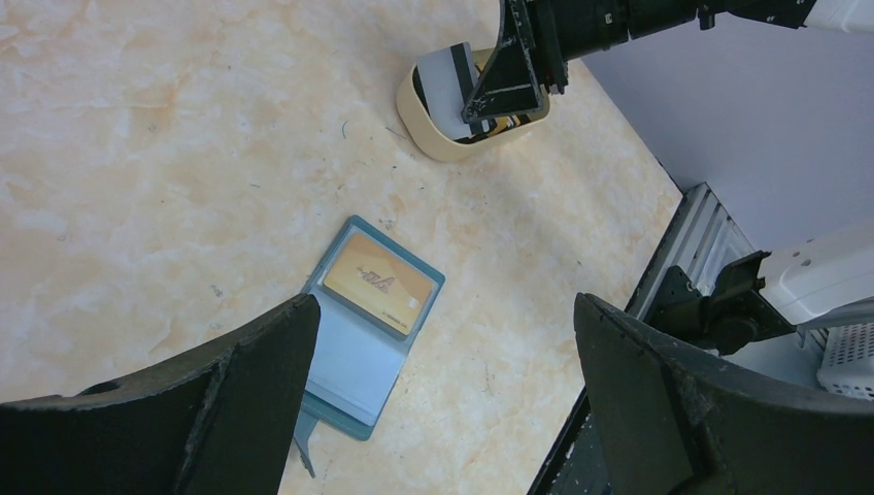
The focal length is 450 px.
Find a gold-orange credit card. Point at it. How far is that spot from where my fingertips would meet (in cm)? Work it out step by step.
Where the fingertips would meet: pixel (444, 305), depth ≈ 14.9 cm
Gold-orange credit card: pixel (371, 277), depth ≈ 37.9 cm
Ahead = object depth − fingertip depth = 37.9 − 14.9 = 23.0 cm
Right of the fingertips ≈ -6.2 cm
Down from the fingertips ≈ 0.7 cm
Distance = √(ahead² + right² + down²) = √(23.0² + (-6.2)² + 0.7²) = 23.8 cm
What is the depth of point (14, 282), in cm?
26.9
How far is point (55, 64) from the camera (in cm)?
31.4
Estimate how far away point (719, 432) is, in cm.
6.9
